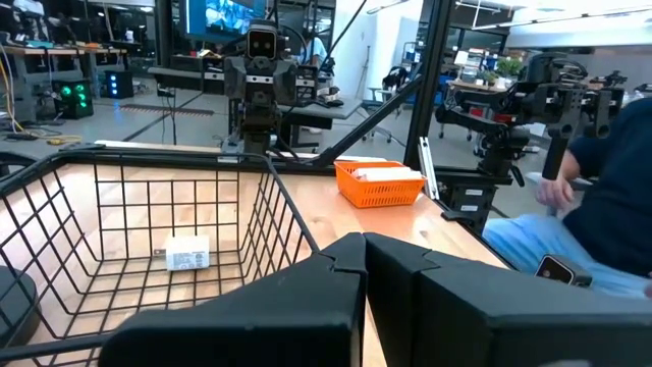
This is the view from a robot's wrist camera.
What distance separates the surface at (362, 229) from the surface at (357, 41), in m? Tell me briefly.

About 4.12 m.

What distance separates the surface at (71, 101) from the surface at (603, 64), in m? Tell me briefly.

About 6.52 m.

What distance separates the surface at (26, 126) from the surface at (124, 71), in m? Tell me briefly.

About 1.70 m.

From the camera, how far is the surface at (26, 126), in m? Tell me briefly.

Depth: 3.58 m.

